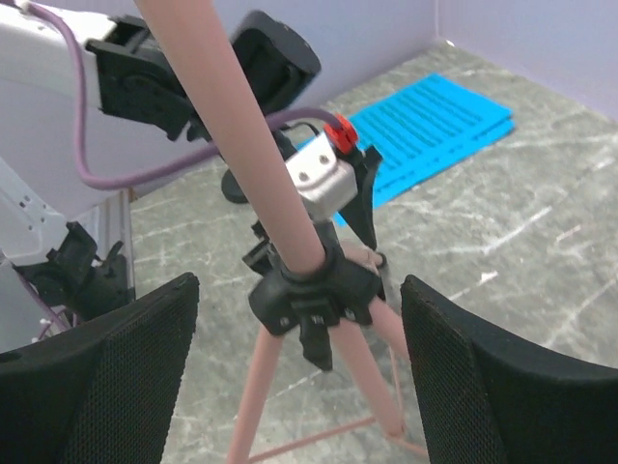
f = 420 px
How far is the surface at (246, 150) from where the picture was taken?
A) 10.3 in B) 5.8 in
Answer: B
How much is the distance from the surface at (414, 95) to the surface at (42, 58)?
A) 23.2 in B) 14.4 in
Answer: A
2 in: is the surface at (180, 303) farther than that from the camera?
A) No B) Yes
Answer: B
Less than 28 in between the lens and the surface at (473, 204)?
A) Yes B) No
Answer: A
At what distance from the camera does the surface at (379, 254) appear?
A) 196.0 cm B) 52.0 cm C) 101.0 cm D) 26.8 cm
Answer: B
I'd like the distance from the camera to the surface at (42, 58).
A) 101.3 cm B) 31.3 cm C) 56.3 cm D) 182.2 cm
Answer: B
